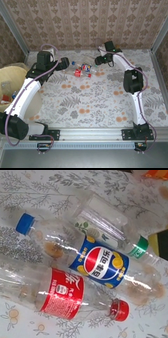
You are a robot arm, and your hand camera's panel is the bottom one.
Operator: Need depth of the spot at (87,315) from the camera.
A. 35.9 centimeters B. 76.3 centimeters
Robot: A.
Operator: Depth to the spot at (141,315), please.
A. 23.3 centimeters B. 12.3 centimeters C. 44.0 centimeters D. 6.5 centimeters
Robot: C.
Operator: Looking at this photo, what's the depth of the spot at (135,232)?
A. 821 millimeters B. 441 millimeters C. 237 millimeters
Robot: B.
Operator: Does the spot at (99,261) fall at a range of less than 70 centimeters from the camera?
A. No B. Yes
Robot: B.
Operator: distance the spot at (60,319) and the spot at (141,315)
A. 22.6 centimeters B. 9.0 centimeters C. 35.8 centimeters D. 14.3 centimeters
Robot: D.
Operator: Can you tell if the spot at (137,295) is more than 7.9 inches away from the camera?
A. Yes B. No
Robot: A.
